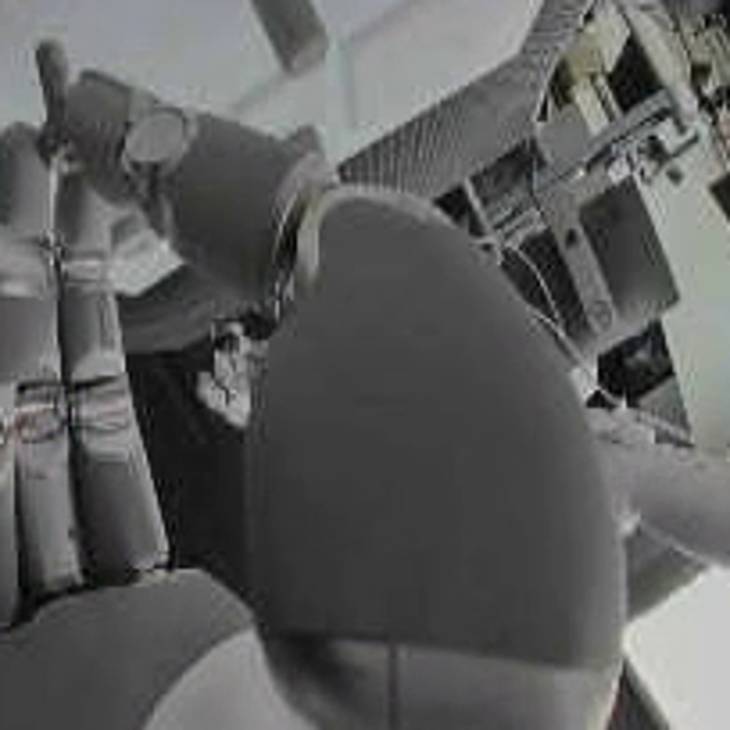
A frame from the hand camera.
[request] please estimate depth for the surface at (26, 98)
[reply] 132 mm
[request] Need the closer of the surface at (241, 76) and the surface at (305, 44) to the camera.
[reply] the surface at (305, 44)
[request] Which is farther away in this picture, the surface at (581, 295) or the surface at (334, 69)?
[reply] the surface at (581, 295)
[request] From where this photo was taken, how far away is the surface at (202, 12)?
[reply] 154 mm
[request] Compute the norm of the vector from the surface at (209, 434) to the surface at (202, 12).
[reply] 1691 mm
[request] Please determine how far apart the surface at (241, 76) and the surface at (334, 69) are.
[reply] 62 mm
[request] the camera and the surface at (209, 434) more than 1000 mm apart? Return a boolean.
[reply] true
